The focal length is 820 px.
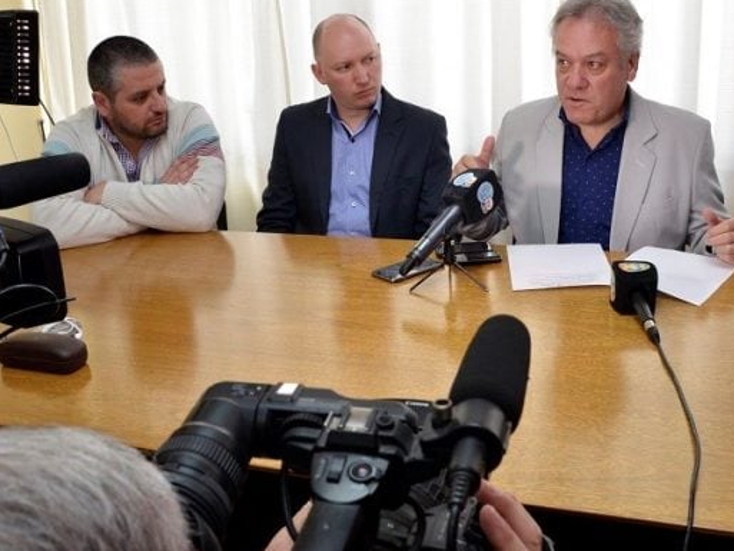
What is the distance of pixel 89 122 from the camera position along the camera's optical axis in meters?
2.48

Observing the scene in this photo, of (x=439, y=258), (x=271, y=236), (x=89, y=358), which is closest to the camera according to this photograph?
(x=89, y=358)

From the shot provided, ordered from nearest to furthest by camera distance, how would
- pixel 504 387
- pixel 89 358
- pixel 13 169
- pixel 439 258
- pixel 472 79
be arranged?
1. pixel 504 387
2. pixel 13 169
3. pixel 89 358
4. pixel 439 258
5. pixel 472 79

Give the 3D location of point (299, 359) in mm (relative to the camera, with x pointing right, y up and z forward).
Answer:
(-120, -153, 1497)

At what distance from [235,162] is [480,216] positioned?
1875 millimetres

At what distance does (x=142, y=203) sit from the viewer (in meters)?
2.26

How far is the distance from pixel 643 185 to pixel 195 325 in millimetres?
1234

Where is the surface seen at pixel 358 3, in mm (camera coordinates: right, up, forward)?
(-31, 1015, 3046)

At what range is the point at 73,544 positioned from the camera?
398 mm

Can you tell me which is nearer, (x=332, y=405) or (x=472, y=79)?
(x=332, y=405)

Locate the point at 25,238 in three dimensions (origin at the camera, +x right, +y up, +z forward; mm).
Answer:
(-493, 54, 1227)

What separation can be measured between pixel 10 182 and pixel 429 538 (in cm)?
64

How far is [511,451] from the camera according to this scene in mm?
1162

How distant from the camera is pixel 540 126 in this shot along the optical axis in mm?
2306

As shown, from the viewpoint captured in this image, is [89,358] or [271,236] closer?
[89,358]

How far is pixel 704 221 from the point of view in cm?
209

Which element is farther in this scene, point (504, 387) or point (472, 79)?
point (472, 79)

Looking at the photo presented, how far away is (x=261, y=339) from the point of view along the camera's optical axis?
62.8 inches

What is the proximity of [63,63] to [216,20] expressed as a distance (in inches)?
31.2

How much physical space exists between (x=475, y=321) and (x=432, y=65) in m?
1.64

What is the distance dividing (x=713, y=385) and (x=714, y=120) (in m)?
1.68

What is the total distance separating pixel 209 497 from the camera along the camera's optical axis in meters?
0.59

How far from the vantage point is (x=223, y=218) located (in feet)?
8.70
